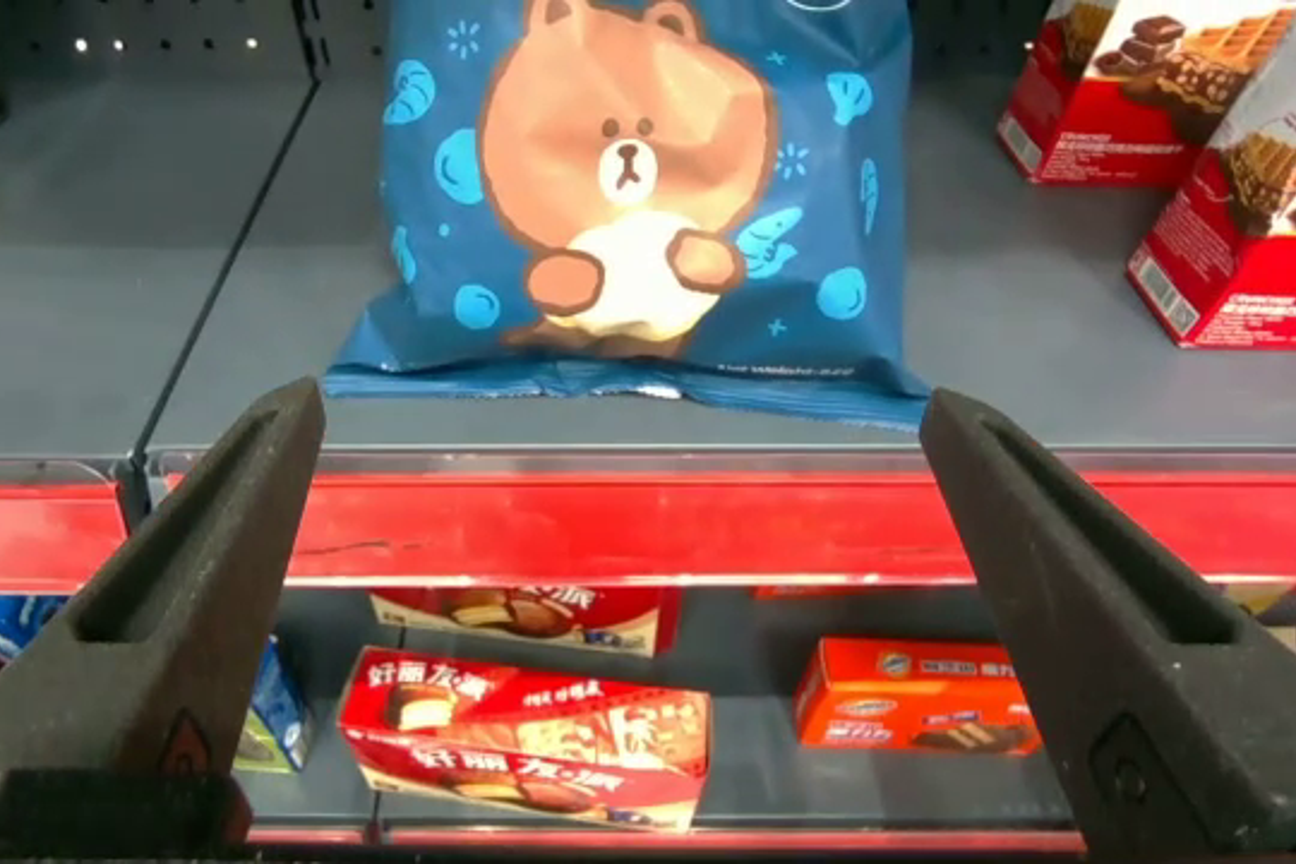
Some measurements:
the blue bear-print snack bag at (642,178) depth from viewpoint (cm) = 19.7
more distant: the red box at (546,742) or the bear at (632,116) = red box
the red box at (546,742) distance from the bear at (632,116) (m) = 0.375
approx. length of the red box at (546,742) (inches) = 8.6
